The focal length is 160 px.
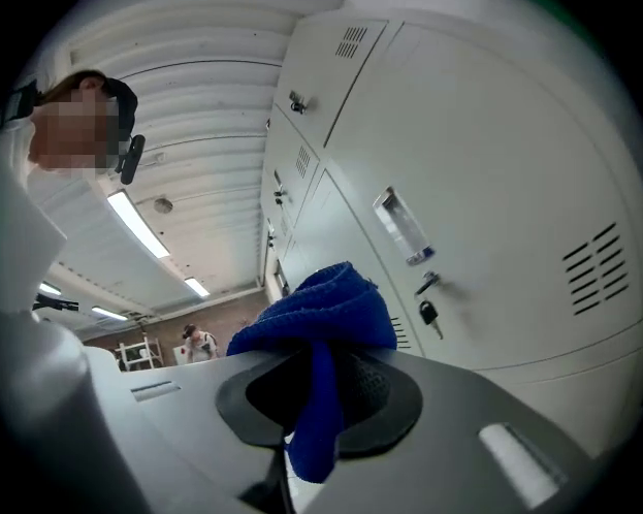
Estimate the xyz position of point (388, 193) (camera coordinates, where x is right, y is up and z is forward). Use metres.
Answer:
(0.098, 0.094, 0.209)

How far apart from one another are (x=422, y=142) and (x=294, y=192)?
407 mm

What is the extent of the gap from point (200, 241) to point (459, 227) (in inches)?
122.99

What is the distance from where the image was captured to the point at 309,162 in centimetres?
37.2

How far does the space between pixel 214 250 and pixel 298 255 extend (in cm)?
290.6

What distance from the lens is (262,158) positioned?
1614mm

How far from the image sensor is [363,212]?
0.260 metres

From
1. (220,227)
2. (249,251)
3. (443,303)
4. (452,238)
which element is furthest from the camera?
(249,251)

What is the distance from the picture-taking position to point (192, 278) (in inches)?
116.88

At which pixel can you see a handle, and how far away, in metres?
[403, 228], 0.204 metres

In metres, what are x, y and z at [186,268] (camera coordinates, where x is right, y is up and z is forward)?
(-2.867, -0.242, 2.696)

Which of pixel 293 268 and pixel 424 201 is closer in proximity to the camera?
pixel 424 201

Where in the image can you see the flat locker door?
(508,149)

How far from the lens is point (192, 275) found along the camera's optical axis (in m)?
2.986

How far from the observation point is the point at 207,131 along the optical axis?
1.059 metres

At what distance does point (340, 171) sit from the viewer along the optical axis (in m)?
0.286

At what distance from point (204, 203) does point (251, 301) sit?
381.3cm

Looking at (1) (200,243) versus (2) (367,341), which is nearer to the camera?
(2) (367,341)

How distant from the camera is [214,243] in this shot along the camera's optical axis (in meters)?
2.509
